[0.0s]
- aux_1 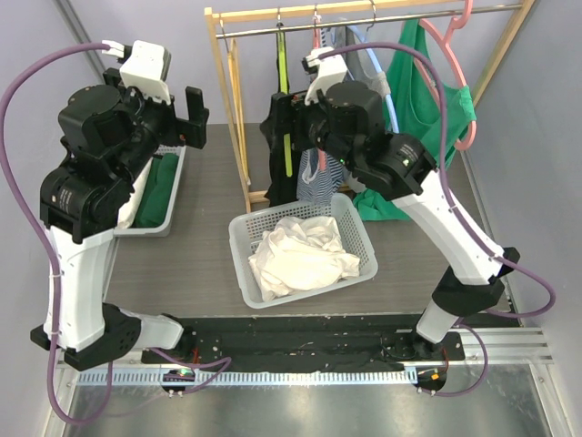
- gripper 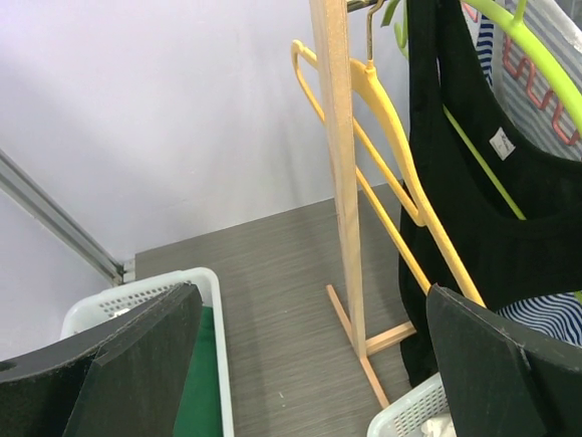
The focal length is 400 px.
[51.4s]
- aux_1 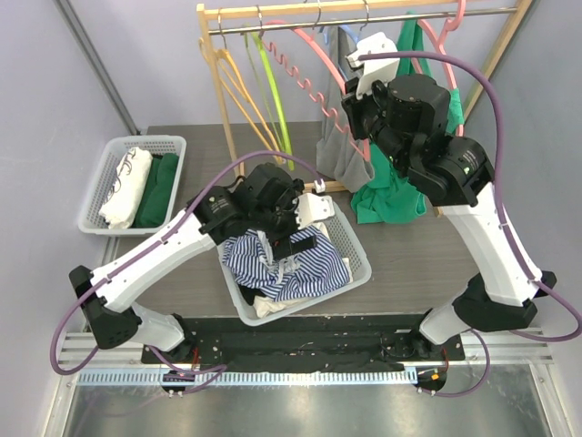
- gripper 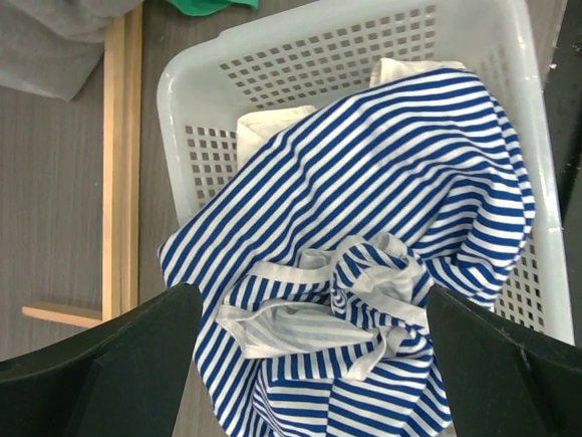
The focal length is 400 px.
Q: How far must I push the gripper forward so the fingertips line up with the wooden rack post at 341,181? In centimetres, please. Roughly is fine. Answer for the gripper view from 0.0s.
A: 14 cm
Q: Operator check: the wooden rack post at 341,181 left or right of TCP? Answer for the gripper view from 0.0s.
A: Right
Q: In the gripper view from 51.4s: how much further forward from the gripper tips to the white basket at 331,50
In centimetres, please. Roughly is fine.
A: 22 cm
